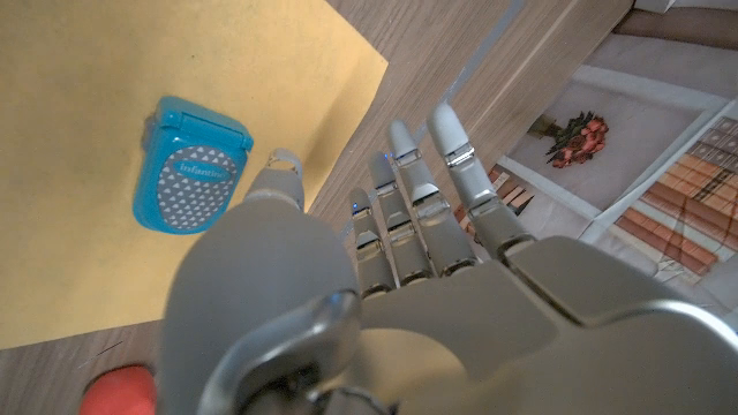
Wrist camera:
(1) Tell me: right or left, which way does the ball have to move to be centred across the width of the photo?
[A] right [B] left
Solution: A
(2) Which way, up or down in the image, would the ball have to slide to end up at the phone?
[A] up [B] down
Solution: A
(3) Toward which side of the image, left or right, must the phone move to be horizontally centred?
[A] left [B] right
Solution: B
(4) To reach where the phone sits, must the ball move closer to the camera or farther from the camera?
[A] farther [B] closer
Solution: B
